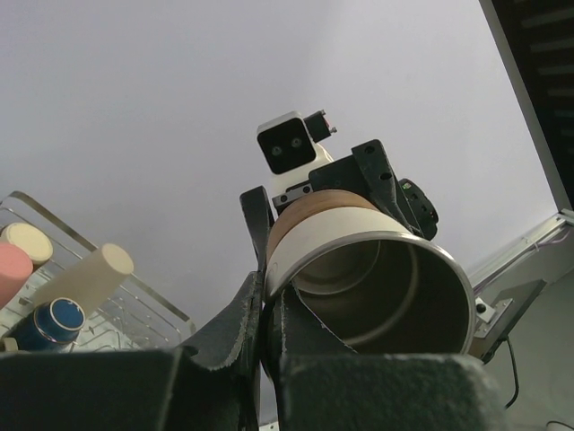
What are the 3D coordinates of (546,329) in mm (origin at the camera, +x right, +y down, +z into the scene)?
(1978, 869, 2693)

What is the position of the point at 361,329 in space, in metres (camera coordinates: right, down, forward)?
(0.033, 0.053, 0.169)

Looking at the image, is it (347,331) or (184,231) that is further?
(184,231)

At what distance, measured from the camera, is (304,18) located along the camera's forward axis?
1.948 ft

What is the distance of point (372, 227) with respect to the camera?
0.12 metres

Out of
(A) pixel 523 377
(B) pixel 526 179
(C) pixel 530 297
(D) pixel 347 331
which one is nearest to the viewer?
(D) pixel 347 331

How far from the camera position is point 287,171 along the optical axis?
0.996ft

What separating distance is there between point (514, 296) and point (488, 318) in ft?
0.25

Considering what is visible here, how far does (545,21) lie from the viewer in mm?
1826

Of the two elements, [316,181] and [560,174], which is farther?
[560,174]

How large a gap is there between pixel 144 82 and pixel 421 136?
20.78 inches

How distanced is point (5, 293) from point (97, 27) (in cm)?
43.6

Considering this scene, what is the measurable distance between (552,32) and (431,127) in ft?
5.88

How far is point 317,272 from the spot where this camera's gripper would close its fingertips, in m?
0.05

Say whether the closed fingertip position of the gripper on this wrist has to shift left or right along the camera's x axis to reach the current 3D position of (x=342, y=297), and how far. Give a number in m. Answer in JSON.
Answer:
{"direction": "right", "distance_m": 0.034}

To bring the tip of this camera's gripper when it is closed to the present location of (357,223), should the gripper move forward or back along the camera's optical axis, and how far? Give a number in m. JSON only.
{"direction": "back", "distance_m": 0.026}

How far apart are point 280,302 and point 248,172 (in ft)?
1.95

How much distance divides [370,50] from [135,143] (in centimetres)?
45.7

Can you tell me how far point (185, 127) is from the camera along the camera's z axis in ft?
2.10

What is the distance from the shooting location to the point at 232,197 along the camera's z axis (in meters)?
0.70

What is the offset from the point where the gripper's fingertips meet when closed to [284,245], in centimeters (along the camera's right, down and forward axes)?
(0.5, -1.4, -1.1)

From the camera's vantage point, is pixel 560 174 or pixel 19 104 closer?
pixel 19 104

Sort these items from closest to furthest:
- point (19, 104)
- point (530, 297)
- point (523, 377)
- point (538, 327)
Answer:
point (19, 104)
point (530, 297)
point (523, 377)
point (538, 327)

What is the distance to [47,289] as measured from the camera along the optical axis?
0.52 metres

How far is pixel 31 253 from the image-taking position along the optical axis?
462mm

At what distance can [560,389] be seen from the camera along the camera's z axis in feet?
7.80

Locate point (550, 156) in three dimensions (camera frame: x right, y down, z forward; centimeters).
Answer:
(184.3, -44.1, 247.5)
